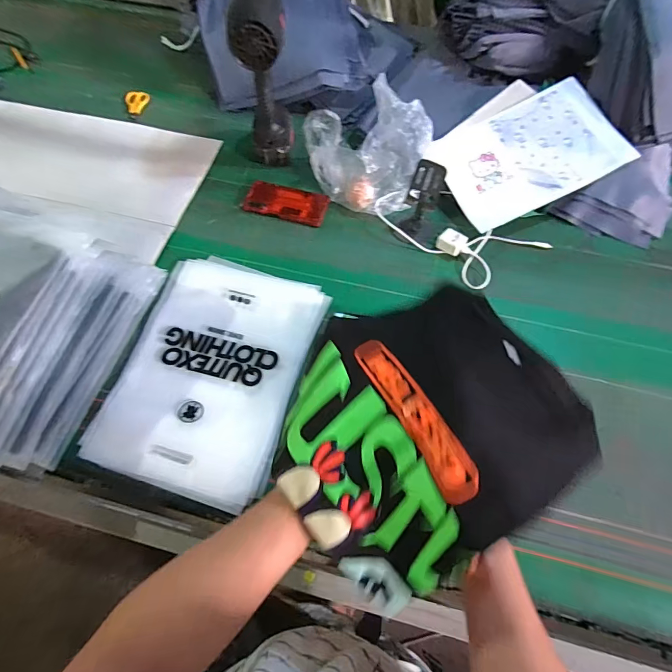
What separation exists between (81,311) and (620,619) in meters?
0.86

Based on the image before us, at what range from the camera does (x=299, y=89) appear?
85.1 cm

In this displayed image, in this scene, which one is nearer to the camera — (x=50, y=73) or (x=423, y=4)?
(x=50, y=73)

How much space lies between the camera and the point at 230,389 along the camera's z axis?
0.63 metres

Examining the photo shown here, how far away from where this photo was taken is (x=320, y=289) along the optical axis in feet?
2.35

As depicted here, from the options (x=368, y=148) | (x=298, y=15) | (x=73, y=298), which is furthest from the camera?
(x=298, y=15)

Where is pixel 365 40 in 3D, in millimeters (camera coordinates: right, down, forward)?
(70, -707, 940)

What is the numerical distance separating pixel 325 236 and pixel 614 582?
0.69 m

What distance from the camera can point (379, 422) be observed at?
331 mm

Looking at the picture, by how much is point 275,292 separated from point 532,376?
48.3 centimetres

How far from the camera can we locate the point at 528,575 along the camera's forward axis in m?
0.55

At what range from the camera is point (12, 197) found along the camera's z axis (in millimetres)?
600

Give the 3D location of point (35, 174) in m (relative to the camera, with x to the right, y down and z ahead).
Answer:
(-0.643, -0.345, 0.843)

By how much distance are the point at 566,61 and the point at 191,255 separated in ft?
2.89

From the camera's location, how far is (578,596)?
529mm

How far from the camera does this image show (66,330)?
1.890 feet

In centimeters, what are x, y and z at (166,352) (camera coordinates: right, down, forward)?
(-28.2, 2.8, 65.5)

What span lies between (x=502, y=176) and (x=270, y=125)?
18.71 inches

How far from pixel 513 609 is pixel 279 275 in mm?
589

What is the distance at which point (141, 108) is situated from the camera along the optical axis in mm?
954

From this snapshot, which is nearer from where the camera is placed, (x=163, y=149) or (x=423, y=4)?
(x=163, y=149)

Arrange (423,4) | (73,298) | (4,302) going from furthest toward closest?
(423,4), (73,298), (4,302)
